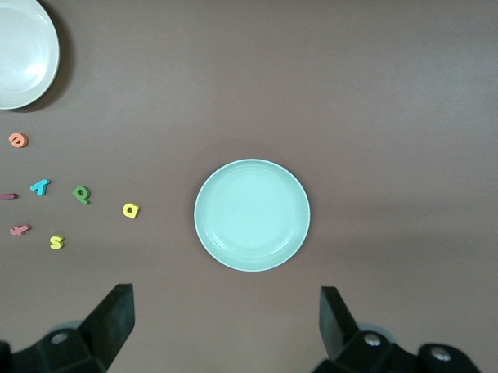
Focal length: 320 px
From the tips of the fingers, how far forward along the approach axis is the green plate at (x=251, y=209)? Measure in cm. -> Around 39.5 cm
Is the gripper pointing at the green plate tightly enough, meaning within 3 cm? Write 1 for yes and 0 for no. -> 0
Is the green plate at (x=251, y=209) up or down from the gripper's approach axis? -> Down
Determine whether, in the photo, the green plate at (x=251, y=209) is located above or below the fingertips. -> Above
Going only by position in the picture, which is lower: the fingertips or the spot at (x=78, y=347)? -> The spot at (x=78, y=347)
